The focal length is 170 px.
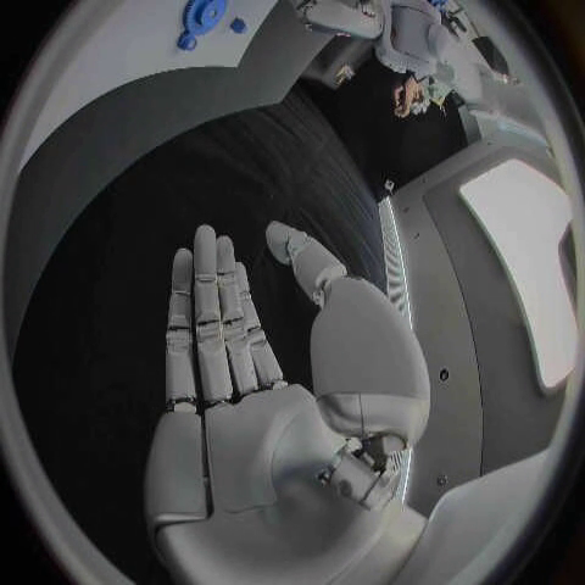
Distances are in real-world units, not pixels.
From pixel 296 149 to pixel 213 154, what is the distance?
0.830 metres

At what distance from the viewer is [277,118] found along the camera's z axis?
1141 millimetres

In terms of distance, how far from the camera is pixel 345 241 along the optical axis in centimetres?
144.5

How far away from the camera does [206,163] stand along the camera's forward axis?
2.095ft

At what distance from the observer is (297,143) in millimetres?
1269

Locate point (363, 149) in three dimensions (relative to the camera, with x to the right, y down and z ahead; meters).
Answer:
(1.278, -1.928, 2.227)

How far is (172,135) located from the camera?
221mm

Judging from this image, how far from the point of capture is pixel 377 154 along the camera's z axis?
225.3 centimetres

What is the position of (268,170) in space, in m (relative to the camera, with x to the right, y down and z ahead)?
(-0.124, -0.614, 0.933)

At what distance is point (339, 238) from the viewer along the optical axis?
4.522ft

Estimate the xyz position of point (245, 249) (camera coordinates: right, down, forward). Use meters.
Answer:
(-0.191, -0.150, 0.713)

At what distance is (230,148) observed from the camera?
2.471ft

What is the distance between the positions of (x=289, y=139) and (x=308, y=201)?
521 millimetres

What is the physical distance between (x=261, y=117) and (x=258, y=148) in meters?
0.338

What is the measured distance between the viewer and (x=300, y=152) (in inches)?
49.24
